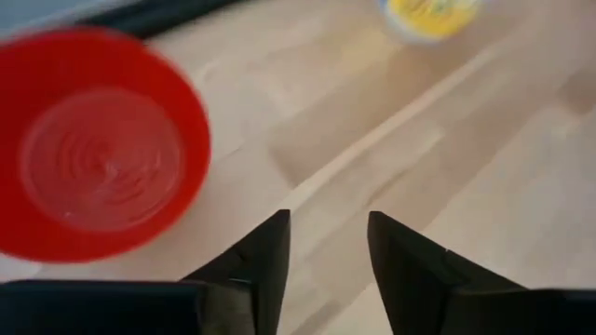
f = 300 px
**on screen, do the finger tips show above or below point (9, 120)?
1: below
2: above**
1

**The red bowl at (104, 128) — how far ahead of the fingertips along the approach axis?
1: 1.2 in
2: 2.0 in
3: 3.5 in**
3

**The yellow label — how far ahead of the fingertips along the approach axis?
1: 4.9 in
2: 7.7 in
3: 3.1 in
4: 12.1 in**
2

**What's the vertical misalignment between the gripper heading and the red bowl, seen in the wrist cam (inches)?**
0.6 in up.

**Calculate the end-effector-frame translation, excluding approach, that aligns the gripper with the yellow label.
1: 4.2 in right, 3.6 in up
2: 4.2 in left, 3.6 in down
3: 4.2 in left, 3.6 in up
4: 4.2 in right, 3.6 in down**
1

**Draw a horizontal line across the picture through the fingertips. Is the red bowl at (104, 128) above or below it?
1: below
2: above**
2

